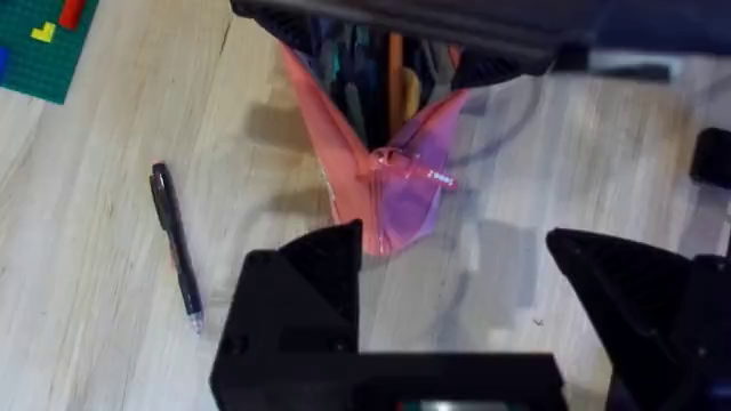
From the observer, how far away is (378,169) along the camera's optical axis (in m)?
0.262

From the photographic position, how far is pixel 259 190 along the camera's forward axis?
0.350m

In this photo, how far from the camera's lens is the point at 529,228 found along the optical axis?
0.344 m

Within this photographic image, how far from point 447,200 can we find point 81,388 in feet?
1.108

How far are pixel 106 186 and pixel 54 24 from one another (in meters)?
0.148

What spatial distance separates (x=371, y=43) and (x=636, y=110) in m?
0.230

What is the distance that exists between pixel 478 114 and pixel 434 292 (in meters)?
0.154

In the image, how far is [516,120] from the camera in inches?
13.82

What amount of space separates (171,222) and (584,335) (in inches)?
13.72

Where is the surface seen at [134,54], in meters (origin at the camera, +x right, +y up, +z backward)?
(-0.197, 0.135, -0.360)

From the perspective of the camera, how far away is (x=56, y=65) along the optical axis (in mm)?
357

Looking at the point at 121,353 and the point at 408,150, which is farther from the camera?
the point at 121,353

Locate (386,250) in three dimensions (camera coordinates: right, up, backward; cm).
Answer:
(1.8, -2.9, -29.8)

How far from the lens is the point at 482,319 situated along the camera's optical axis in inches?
13.35

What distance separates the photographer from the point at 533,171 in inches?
13.68

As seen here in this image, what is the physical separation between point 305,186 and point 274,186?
26 millimetres

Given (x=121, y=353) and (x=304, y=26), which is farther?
(x=121, y=353)

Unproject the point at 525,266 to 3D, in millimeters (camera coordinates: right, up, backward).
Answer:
(134, -46, -342)

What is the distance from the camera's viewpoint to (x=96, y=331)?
0.344m

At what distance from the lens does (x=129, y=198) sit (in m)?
0.351

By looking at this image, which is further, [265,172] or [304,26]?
[265,172]
